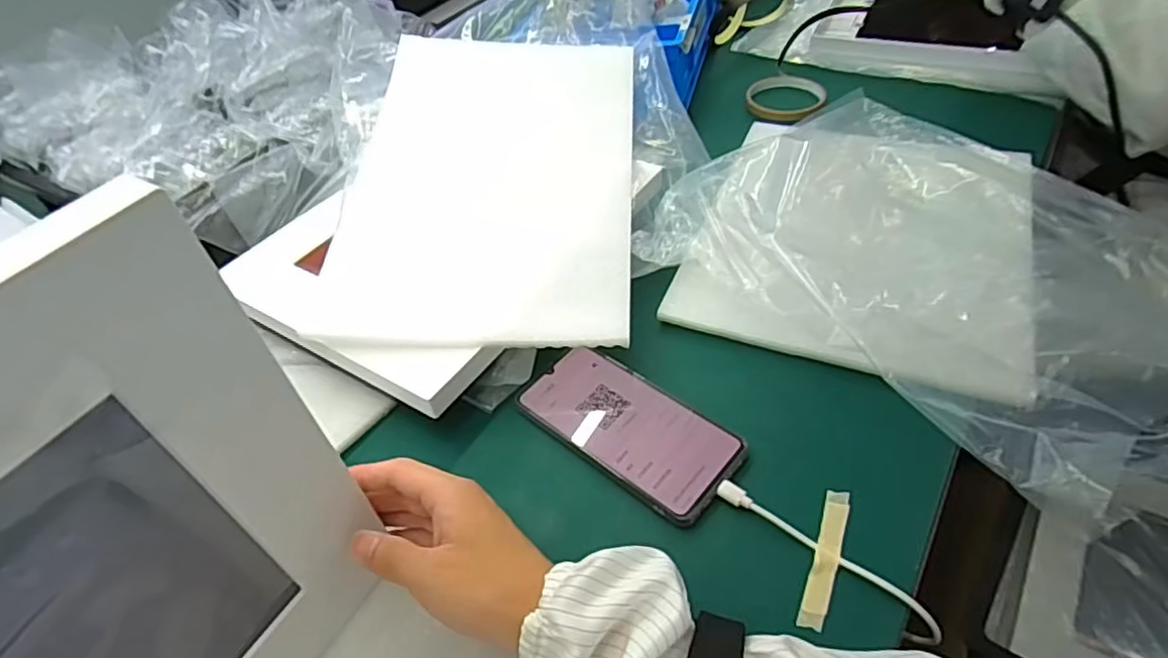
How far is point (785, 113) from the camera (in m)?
0.697
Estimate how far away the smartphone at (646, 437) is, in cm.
43.7
